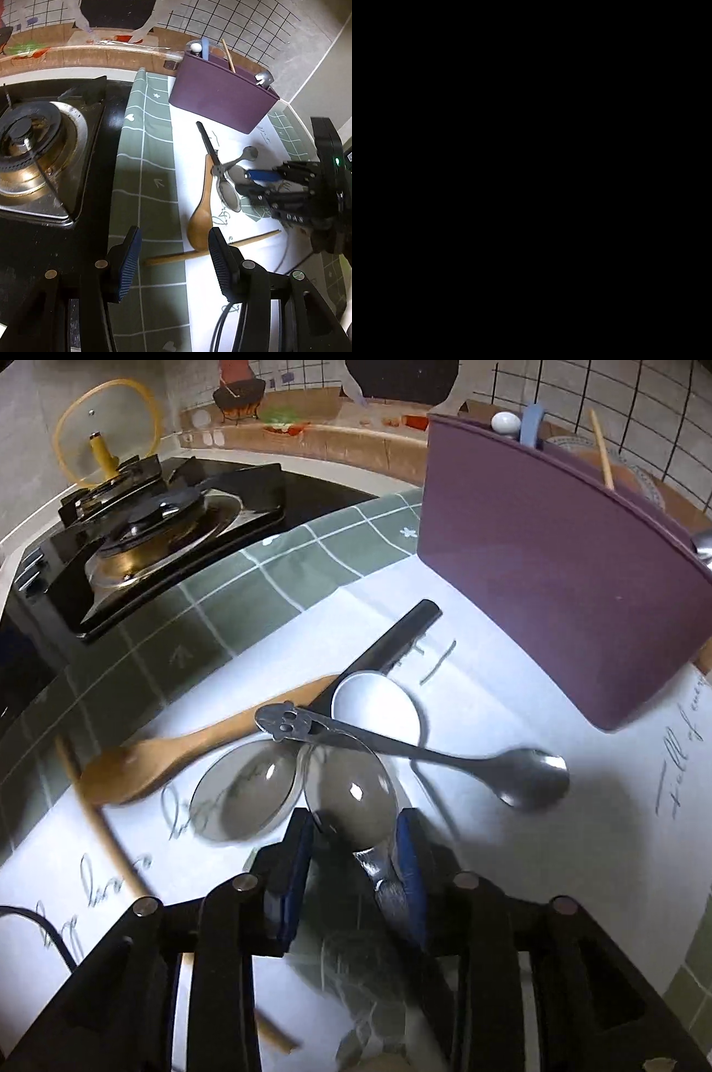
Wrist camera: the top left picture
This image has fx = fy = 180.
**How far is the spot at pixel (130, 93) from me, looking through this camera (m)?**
0.284 meters

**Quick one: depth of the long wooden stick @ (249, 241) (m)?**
0.205 meters

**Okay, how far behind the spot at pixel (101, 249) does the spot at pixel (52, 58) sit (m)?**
0.118 meters

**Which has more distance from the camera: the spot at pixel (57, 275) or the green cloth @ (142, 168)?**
the green cloth @ (142, 168)

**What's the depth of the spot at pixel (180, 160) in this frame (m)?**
0.241 meters

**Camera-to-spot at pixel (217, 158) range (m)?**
0.260 meters

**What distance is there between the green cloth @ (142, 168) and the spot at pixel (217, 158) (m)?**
0.118 meters

